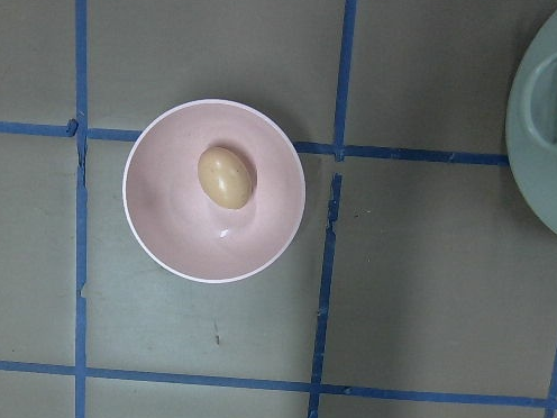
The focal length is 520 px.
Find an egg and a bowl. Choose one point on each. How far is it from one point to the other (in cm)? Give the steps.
Egg: at (226, 176), depth ≈ 44.5 cm
Bowl: at (179, 217), depth ≈ 48.4 cm
Gap across the image ≈ 5.6 cm
Depth gap = 48.4 - 44.5 = 3.9 cm
Total distance = sqrt(gap across the image^2 + depth gap^2) = sqrt(5.6^2 + 3.9^2) = 6.8 cm
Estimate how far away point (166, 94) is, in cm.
47.4
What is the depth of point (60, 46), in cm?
46.7
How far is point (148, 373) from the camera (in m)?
0.531
